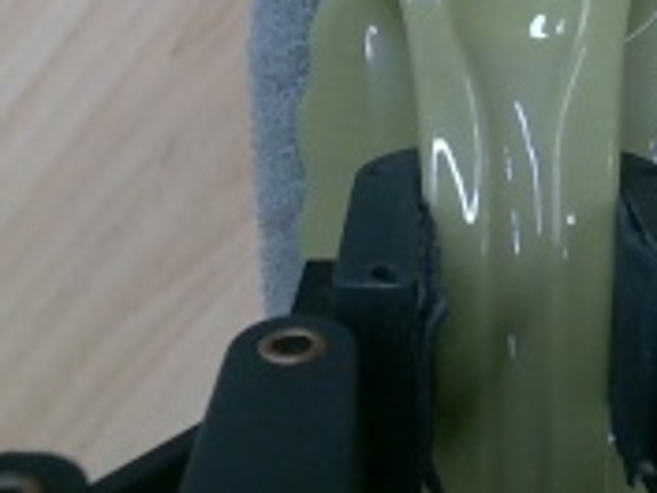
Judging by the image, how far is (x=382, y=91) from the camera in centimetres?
10.7

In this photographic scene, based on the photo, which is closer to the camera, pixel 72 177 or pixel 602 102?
pixel 602 102

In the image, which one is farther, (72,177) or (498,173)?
(72,177)

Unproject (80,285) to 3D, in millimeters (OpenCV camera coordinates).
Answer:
(-93, 14, 322)

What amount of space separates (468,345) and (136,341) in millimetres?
239

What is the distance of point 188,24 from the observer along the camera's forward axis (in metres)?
0.321

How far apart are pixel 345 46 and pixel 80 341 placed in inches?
9.34

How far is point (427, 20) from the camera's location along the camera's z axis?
3.54 inches

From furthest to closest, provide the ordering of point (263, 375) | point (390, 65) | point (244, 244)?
point (244, 244), point (390, 65), point (263, 375)

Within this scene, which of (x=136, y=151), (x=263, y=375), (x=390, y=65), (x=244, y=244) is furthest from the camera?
(x=136, y=151)

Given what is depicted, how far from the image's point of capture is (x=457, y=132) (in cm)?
8.9

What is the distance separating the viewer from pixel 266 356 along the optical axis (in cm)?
7.4

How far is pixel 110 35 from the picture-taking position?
0.333 metres

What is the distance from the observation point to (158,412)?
0.304m

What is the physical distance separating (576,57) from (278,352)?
46 millimetres

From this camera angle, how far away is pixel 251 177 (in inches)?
11.93

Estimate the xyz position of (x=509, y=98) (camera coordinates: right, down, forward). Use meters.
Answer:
(0.020, -0.016, 0.088)

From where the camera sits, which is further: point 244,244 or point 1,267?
point 1,267

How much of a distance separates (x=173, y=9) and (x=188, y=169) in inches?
2.64

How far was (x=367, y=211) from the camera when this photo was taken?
89 mm

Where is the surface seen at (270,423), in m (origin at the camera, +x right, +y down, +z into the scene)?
(-0.004, 0.014, 0.065)

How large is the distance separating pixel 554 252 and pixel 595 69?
0.021 meters

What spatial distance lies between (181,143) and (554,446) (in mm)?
249
